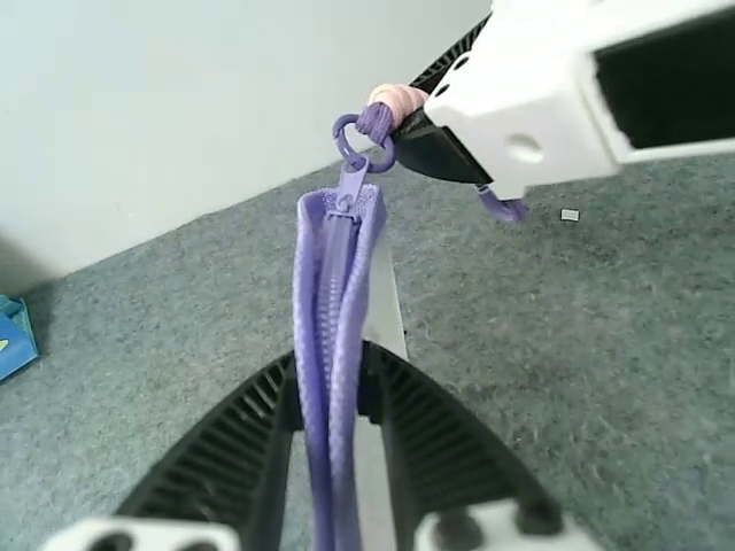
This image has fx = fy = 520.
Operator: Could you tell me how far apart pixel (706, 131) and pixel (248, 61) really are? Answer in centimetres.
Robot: 45.5 centimetres
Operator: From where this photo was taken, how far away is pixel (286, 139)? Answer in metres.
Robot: 0.559 metres
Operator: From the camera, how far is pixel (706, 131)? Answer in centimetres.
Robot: 12.1 centimetres
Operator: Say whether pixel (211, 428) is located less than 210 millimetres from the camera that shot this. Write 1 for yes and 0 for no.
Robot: 1
